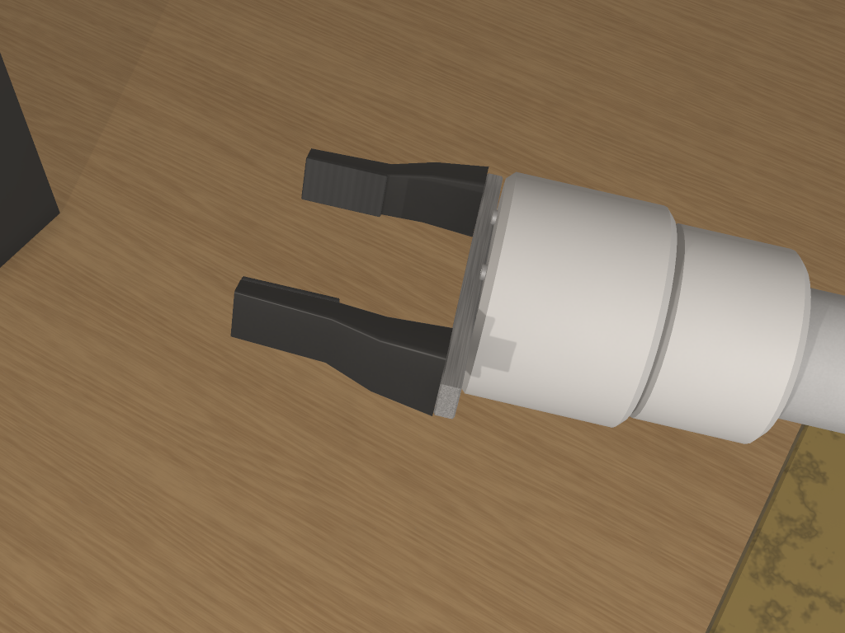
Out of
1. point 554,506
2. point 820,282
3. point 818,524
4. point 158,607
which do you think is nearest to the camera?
point 818,524

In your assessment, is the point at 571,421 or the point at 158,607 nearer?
the point at 158,607

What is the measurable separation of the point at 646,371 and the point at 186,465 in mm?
1324

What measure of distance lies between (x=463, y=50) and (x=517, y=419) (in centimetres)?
83.9

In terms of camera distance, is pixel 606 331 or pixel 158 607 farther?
pixel 158 607

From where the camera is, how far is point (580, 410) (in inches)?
12.91

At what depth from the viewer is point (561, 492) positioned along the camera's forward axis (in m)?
1.546

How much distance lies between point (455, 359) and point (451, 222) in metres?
0.096

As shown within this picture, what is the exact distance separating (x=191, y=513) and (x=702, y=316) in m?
1.297

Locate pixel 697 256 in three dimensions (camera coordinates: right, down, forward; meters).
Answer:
(0.082, -0.018, 0.319)

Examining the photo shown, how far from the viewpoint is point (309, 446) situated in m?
1.579

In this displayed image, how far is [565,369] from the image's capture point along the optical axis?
31.5 centimetres

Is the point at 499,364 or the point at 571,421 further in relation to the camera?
the point at 571,421

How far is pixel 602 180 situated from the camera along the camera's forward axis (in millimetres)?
1911

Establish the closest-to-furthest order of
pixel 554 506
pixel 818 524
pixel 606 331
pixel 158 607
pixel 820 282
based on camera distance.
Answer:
pixel 606 331, pixel 818 524, pixel 158 607, pixel 554 506, pixel 820 282

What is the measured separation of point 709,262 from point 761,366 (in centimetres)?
3.4

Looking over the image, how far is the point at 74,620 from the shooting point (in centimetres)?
141.7

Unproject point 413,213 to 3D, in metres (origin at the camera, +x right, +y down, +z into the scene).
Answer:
(-0.003, -0.037, 0.384)

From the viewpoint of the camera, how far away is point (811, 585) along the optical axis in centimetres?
55.8

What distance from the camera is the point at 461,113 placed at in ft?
6.567

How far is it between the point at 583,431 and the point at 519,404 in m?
1.295

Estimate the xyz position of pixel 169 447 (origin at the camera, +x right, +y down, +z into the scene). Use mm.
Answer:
(-371, 192, 1573)

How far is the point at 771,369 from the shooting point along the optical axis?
1.024ft
